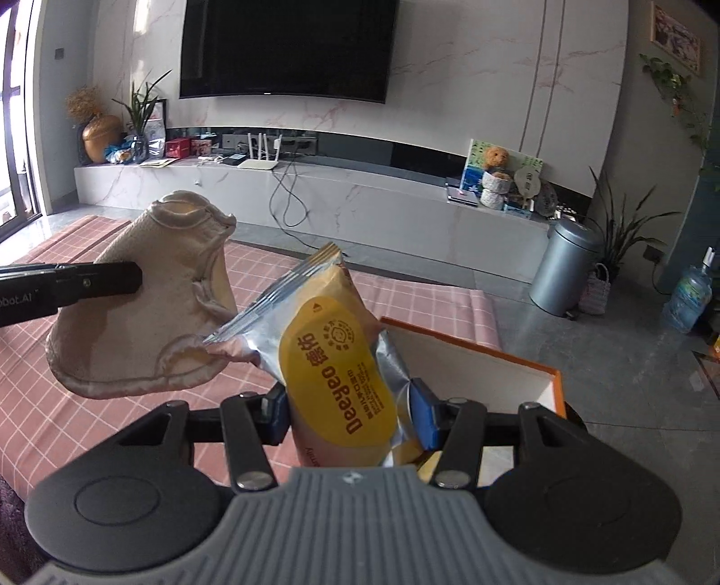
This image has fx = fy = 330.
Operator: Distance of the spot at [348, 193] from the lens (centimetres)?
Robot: Estimated at 147.9 cm.
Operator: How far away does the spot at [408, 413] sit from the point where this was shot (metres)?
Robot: 0.121 m or so.
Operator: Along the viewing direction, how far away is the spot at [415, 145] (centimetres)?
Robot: 151.6 cm, roughly.
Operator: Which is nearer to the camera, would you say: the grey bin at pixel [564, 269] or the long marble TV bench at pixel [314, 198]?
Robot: The grey bin is closer.
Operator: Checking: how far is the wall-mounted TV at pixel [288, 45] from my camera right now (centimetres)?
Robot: Somewhere near 123.4 cm.
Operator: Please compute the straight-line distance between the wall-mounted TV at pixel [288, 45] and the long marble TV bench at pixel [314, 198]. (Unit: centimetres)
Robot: I get 79.8 cm.
